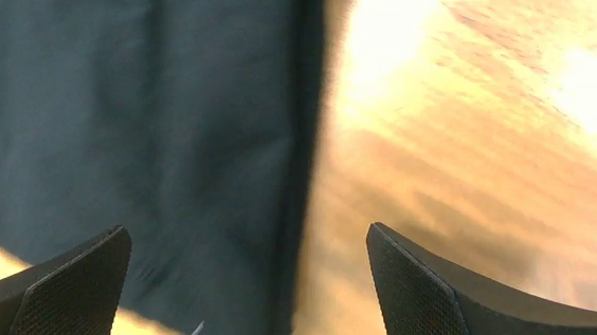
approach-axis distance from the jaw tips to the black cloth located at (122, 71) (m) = 0.090
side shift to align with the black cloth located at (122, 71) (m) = left: 0.062
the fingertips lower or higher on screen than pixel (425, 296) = higher
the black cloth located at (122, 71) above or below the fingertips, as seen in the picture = above
